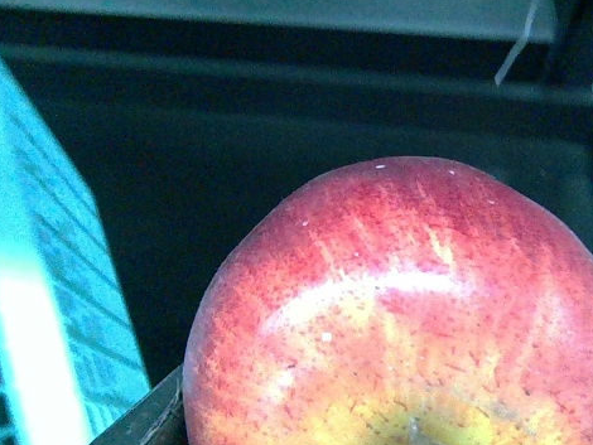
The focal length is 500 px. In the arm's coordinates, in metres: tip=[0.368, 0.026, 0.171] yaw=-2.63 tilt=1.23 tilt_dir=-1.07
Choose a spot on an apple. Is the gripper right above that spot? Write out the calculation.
Apple: pixel (415, 330)
Spot straight below the gripper: (397, 374)
Gap right in the picture: about -0.003 m
Gap up in the picture: about -0.017 m (measured in the arm's xy plane; from this camera angle, the point appears above the landing spot)
Picture right, in the arm's axes = (cos(yaw), sin(yaw)) = (cos(-2.63), sin(-2.63)) = (-0.872, -0.490)
Picture up, in the arm's axes = (-sin(yaw), cos(yaw)) = (0.490, -0.872)
Move = gap right * picture right + gap up * picture up = -0.003 * (-0.872, -0.490) + (-0.017) * (0.490, -0.872) = (-0.006, 0.016) m
New position = tip + move = (0.368, 0.026) + (-0.006, 0.016) = (0.362, 0.042) m
Length of the move = sqrt((-0.006)^2 + 0.016^2) = 0.017 m
Lined up (within 0.02 m)? 0.017 < 0.02, so yes
